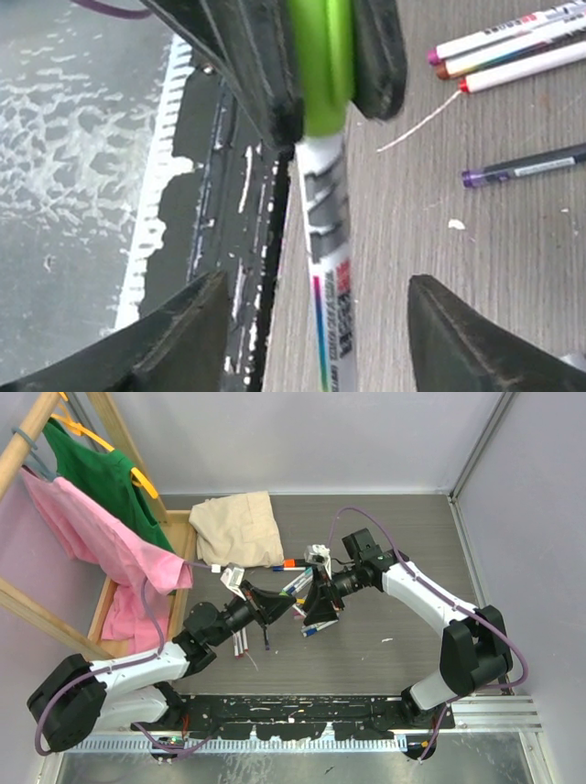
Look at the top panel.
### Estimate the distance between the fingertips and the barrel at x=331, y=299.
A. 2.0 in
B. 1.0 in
B. 1.0 in

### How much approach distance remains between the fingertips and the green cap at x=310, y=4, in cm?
0.7 cm.

